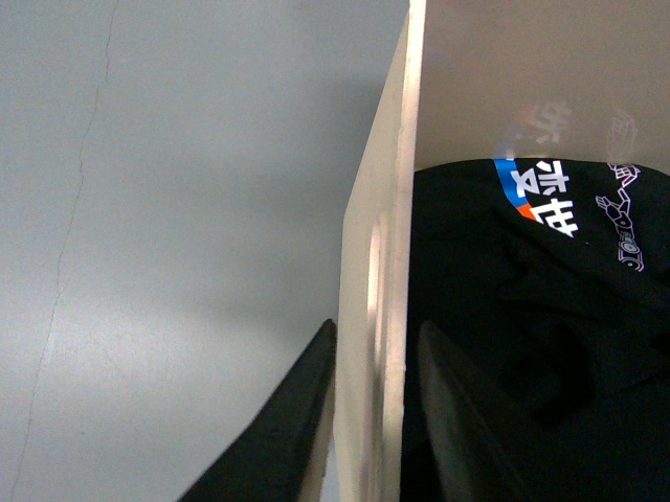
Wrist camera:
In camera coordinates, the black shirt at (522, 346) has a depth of 24.9 cm.
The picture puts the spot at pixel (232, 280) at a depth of 28.1 cm.
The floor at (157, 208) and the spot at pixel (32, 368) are 12.8 cm apart.
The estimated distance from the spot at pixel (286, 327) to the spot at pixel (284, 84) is 17.5 cm.
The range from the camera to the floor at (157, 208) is 28.5 cm.
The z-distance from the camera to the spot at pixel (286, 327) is 27.8 cm.
